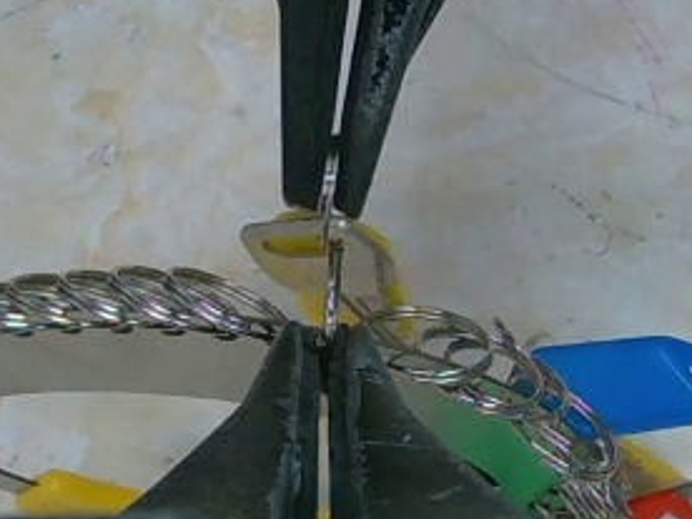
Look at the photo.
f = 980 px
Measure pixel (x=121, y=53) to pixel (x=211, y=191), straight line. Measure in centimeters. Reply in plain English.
Pixel (x=121, y=53) and pixel (x=211, y=191) are 8.4 centimeters apart.
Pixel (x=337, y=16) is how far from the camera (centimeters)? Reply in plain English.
Measured from the camera, pixel (x=337, y=16) is 13.4 centimeters away.
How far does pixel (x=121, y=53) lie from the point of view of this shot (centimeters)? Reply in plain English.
From the lens, pixel (x=121, y=53) is about 36.8 centimeters away.
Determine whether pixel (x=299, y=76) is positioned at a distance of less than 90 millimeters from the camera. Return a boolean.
False
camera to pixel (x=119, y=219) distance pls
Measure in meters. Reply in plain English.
The camera sees pixel (x=119, y=219) at a depth of 0.327 meters.
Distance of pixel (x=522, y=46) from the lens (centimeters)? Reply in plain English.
In camera coordinates, pixel (x=522, y=46) has a depth of 31.3 centimeters.
